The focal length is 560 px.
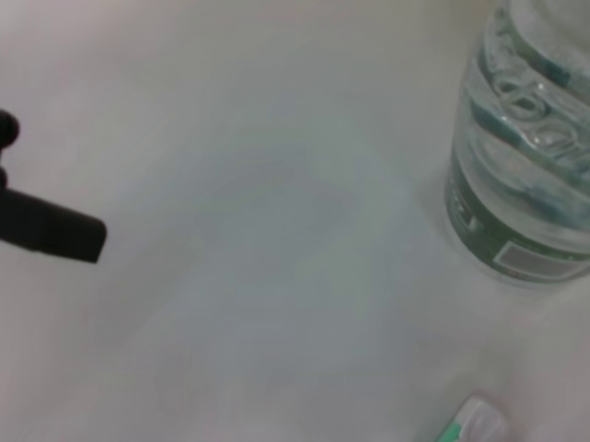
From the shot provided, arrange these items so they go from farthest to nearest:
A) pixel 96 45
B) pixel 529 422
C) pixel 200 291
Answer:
pixel 96 45
pixel 200 291
pixel 529 422

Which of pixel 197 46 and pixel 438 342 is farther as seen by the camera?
pixel 197 46

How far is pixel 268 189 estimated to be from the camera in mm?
227

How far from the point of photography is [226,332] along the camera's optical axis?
0.710 ft

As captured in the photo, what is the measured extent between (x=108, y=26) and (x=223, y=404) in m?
0.177

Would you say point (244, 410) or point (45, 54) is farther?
point (45, 54)

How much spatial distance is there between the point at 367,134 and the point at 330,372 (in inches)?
3.69

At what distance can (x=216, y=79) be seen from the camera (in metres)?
0.243

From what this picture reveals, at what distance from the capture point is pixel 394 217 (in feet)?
0.704

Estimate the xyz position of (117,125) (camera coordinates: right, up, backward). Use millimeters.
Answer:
(-81, 43, -247)

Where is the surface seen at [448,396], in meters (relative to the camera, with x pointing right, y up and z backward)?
(0.051, -0.061, -0.197)

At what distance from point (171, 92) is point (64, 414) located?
5.50 inches

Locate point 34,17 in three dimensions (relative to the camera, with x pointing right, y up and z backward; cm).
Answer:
(-12.8, 9.9, -27.0)

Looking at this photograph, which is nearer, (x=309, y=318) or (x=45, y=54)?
(x=309, y=318)

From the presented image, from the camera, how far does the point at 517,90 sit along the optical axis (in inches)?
3.87

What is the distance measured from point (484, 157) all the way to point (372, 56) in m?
0.129

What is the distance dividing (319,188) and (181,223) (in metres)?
0.059

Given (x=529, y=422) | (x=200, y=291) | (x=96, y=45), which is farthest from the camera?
(x=96, y=45)

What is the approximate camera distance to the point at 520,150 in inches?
4.11

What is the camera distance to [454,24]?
8.99 inches

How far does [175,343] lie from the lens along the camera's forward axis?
0.720 ft

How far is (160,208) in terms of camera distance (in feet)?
0.767

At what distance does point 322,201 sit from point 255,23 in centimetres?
8.7
